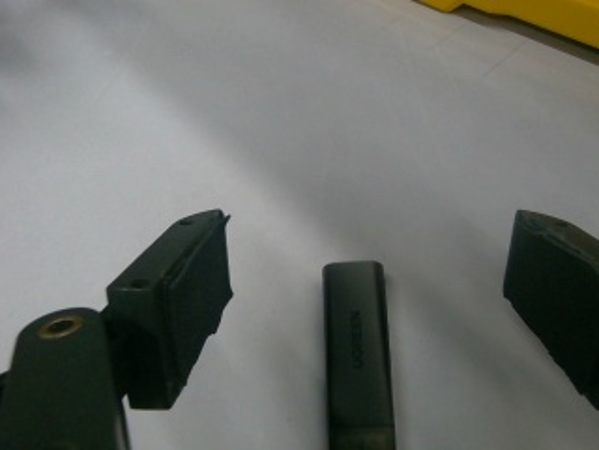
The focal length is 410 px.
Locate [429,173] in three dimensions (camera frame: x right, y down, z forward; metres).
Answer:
(0.048, -0.019, 0.147)

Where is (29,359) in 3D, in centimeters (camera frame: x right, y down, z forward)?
(-3.7, 1.8, 5.9)

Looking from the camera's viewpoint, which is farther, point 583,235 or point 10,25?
point 10,25

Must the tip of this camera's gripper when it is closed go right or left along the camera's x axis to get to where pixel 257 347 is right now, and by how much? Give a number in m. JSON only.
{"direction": "left", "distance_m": 0.030}

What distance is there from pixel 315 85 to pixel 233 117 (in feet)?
0.13

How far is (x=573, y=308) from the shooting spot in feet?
0.24

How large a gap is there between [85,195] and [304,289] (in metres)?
0.09

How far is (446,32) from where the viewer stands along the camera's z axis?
0.20 m

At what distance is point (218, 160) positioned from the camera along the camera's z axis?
6.45 inches

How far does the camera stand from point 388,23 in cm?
20.6

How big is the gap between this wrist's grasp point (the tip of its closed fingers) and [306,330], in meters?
0.03

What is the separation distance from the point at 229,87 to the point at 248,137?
36 millimetres

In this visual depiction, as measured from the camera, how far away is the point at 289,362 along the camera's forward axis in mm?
116

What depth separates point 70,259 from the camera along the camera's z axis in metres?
0.14

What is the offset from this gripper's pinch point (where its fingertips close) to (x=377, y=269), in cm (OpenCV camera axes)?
(0.4, 0.7, 0.7)

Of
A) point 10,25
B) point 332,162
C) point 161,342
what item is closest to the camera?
point 161,342

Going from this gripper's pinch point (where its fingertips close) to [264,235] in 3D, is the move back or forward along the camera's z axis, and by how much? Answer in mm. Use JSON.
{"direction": "forward", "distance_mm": 30}

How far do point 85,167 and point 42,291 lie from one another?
5.4 centimetres

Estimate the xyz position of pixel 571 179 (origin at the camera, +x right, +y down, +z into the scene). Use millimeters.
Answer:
(98, -17, 138)

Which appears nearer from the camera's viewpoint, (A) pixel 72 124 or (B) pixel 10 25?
(A) pixel 72 124

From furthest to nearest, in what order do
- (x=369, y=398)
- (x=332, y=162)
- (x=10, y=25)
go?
1. (x=10, y=25)
2. (x=332, y=162)
3. (x=369, y=398)

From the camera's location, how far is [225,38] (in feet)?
0.70

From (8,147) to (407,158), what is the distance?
6.53 inches

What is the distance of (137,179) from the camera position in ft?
0.54

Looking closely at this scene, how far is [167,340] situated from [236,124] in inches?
4.82

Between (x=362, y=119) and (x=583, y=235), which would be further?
(x=362, y=119)

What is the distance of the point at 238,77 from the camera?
193mm
